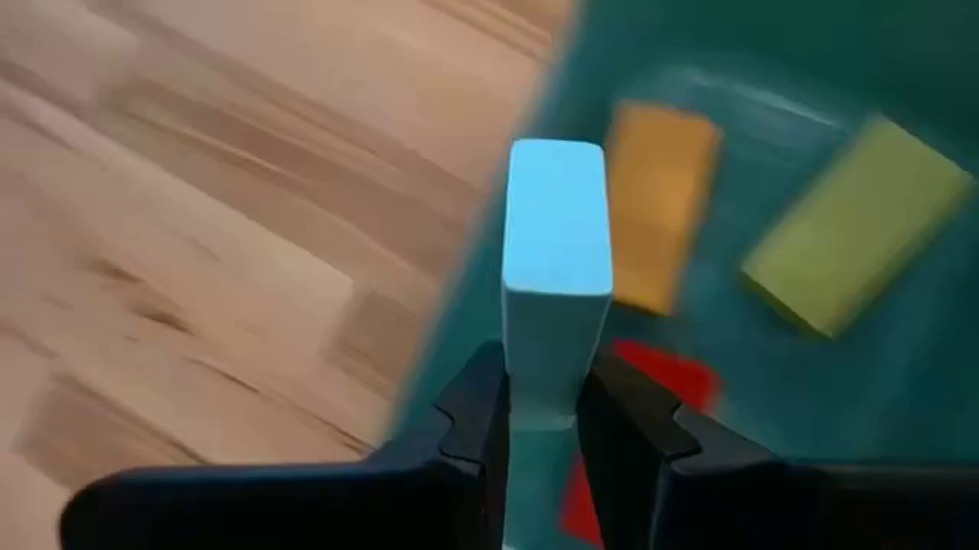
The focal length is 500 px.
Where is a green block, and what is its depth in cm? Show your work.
Position in the image: (857, 229)
Opposite edges: (778, 310), (929, 148)
Apparent span = sqrt((929 - 778)^2 + (310 - 148)^2) = 221 px
Real span ≈ 6.1 cm
Distance from the camera = focal length * real span / apparent span = 500 * 6.1 / 221 = 13.8 cm
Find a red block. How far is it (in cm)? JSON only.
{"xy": [683, 376], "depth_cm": 15.0}
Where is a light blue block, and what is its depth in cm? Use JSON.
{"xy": [554, 229], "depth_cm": 7.0}
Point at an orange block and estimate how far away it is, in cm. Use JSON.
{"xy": [660, 199], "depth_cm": 14.8}
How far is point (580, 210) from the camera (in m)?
0.071
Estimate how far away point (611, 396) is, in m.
0.077
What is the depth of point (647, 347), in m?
0.160
